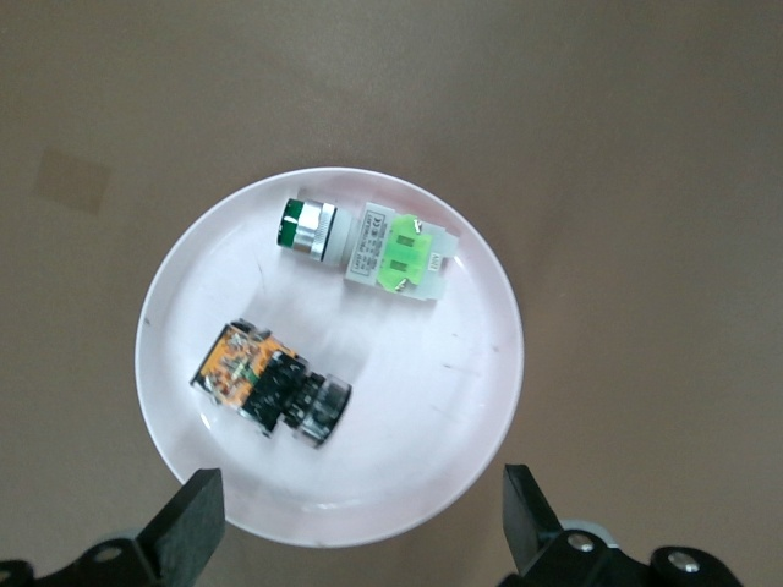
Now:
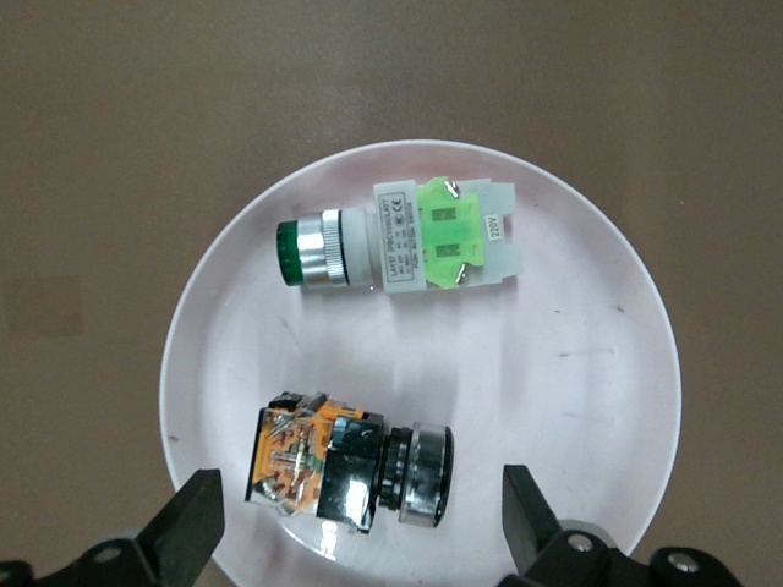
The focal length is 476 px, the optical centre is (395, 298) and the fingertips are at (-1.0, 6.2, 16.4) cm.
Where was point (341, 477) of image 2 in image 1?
[266, 392]
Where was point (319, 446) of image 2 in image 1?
[258, 365]
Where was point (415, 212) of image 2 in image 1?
[387, 231]
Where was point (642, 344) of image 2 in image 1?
[500, 378]
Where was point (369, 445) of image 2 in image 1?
[293, 377]
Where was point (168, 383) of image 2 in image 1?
[158, 281]
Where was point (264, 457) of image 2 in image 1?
[215, 358]
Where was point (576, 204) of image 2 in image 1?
[493, 269]
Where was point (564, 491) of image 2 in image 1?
[412, 459]
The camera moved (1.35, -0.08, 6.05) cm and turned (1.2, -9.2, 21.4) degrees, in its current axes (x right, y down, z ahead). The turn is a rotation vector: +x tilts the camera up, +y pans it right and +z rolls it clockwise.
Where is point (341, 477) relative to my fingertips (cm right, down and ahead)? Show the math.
In image 1: (266, 392)
Lens distortion: small
Corrected for the turn = (266, 392) rotated by (-1.2, 9.2, -21.4) degrees = (387, 426)
Disparity in y = 426 - 477 = -51 px
Pixels from centre = 426 - 298 = 128 px
Depth = (focal length × move down - pixels from centre × move ahead) / disparity = (476 × (-0.08) - 128 × 6.05) / (-51) = (-38.08 - 774.4) / (-51) = -812.48 / (-51) = 15.9 cm
Right of the camera = (x - centre x) × depth / focal length = (341 - 395) × 15.9 / 476 = -1.8 cm
Down from the camera = (y - centre y) × depth / focal length = (477 - 298) × 15.9 / 476 = 6.0 cm
From the fingertips = (right, down, depth) - fingertips = (-1.8, 6.0, 15.9) - (-1.0, 6.2, 16.4) = (-0.8, -0.2, -0.5) cm
Between the fingers? yes
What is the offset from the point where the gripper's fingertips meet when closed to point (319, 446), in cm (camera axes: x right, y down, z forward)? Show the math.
In image 1: (258, 365)
Lens distortion: small
Corrected for the turn = (258, 365) rotated by (-1.2, 9.2, -21.4) degrees = (370, 403)
Disparity in x = 370 - 319 = 51 px
Pixels from centre = 370 - 395 = -25 px
Depth = (focal length × move right - pixels from centre × move ahead) / disparity = (476 × 1.35 - (-25) × 6.05) / 51 = (642.6 - (-151.25)) / 51 = 793.85 / 51 = 15.6 cm
Right of the camera = (x - centre x) × depth / focal length = (319 - 395) × 15.6 / 476 = -2.5 cm
Down from the camera = (y - centre y) × depth / focal length = (446 - 298) × 15.6 / 476 = 4.9 cm
From the fingertips = (right, down, depth) - fingertips = (-2.5, 4.9, 15.6) - (-1.0, 6.2, 16.4) = (-1.5, -1.3, -0.8) cm
Between the fingers? maybe
